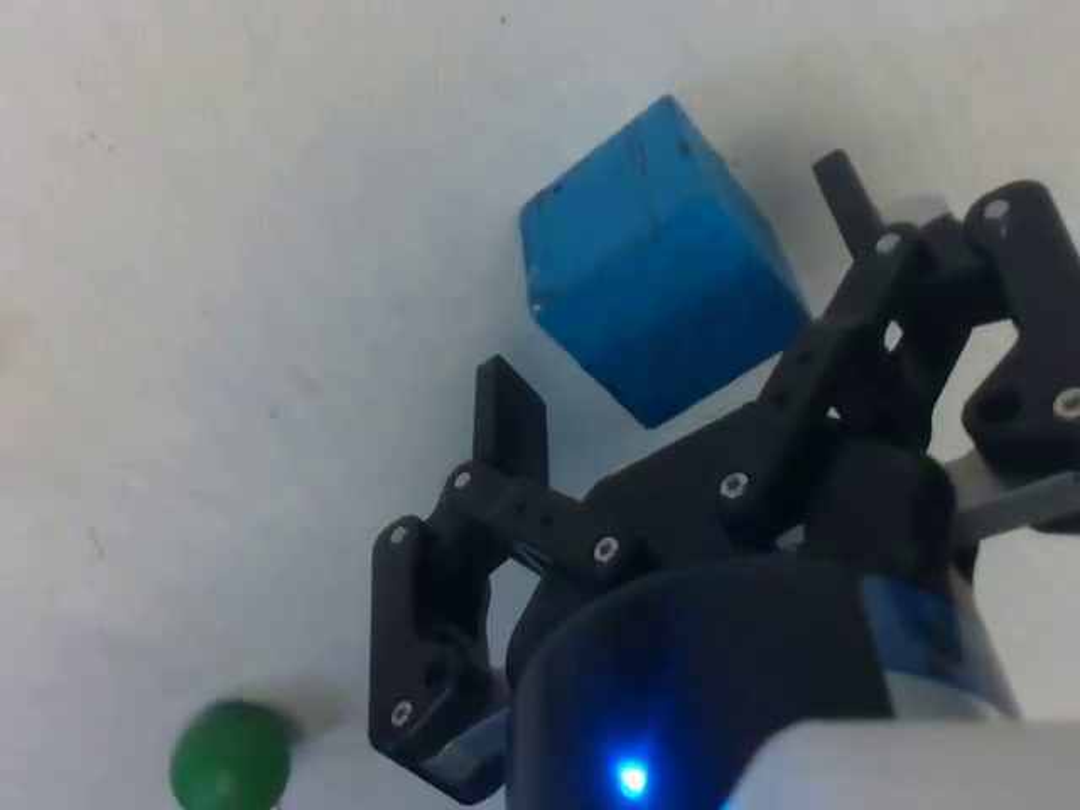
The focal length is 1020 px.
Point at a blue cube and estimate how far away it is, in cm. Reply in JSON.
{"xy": [660, 255], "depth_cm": 22.7}
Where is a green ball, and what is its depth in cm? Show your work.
Pixel: (232, 760)
Opposite edges: (172, 754), (291, 754)
Apparent size = 291 − 172 = 119 px
Actual size ≈ 4.2 cm
Distance = focal length × actual size ÷ apparent size = 1020 × 4.2 ÷ 119 = 36.0 cm
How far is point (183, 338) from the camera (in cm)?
28.9
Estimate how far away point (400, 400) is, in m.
0.311
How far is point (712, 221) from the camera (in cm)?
22.2
